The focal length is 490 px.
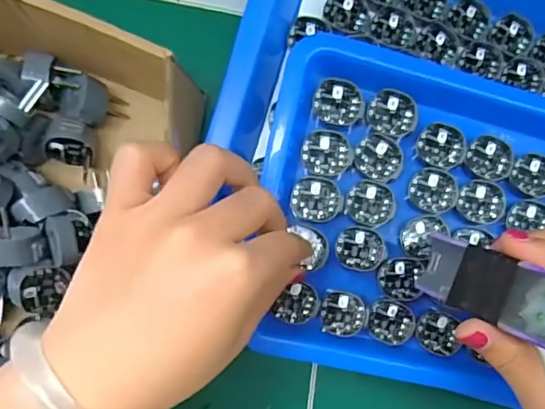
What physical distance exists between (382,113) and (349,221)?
2.53 inches

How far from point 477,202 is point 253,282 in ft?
0.505

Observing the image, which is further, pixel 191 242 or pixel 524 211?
pixel 524 211

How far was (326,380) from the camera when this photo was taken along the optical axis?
311 mm

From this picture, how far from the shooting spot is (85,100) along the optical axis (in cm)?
31.3

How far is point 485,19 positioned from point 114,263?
0.873 feet

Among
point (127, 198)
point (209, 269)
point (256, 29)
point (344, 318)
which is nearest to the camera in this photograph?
point (209, 269)

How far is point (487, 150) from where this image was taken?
279 millimetres

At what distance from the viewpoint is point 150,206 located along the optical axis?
0.212 metres

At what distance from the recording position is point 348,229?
0.281 metres

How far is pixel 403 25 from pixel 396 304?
0.572ft

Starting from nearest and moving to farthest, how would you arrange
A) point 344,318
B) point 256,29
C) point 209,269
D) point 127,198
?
point 209,269 → point 127,198 → point 344,318 → point 256,29

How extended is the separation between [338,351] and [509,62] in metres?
0.214

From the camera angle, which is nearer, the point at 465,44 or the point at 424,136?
the point at 424,136

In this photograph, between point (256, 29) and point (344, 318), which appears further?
point (256, 29)

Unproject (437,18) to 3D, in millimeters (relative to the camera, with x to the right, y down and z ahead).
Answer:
(106, -116, 318)

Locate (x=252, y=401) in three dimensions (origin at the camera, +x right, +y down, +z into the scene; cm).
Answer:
(-1.3, 12.9, 31.6)

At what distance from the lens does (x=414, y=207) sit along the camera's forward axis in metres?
0.280

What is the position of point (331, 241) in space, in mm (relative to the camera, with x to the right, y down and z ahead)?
(35, 21, 280)

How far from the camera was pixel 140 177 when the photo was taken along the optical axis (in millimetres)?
216

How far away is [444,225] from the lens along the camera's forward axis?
27.5 centimetres

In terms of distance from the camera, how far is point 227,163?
0.743ft

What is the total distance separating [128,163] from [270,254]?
0.211 ft
